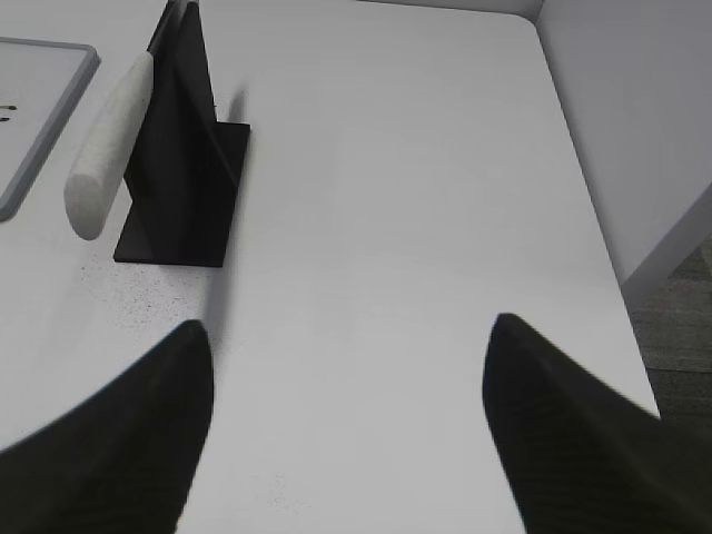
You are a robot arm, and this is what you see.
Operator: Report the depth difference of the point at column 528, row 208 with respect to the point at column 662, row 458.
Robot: 0.400 m
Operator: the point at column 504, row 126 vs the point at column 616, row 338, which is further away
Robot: the point at column 504, row 126
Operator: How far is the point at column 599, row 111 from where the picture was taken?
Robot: 0.501 m
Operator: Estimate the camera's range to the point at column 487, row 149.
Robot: 0.510 m
